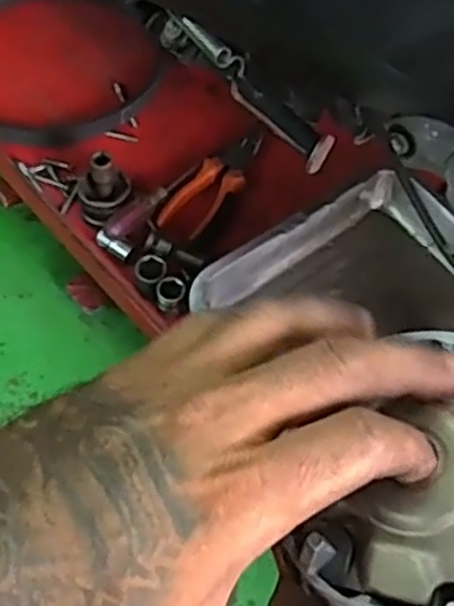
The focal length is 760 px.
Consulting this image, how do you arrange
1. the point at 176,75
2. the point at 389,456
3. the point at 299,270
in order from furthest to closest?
the point at 176,75 → the point at 299,270 → the point at 389,456

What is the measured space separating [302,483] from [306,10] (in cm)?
30.6

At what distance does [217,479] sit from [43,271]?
0.72 m

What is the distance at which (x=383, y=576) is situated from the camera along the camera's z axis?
0.25 metres

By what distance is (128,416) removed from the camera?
0.22 meters

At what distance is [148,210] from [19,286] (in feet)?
0.76

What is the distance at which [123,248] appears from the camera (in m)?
0.73

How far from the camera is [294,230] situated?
69.3 cm

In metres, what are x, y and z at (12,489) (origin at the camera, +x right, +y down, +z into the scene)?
(-0.061, 0.052, 0.214)

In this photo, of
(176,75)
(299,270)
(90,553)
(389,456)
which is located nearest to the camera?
(90,553)

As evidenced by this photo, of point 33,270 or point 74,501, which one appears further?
point 33,270

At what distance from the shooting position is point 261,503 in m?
0.21

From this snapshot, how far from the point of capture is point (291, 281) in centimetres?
71.3

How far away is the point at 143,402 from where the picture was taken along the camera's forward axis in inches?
8.91

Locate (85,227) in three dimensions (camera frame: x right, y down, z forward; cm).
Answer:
(-14.0, -7.4, 73.7)

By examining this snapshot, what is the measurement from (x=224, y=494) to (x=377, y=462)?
4.7 cm

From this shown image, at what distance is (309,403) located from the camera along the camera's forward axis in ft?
0.75

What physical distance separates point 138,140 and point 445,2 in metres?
0.54

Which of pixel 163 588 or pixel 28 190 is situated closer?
pixel 163 588

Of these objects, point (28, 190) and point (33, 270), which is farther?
point (33, 270)

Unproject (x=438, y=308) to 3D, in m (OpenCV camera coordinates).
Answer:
(0.200, 0.005, 0.725)

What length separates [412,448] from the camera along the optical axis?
0.23m

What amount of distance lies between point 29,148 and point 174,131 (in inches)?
6.39
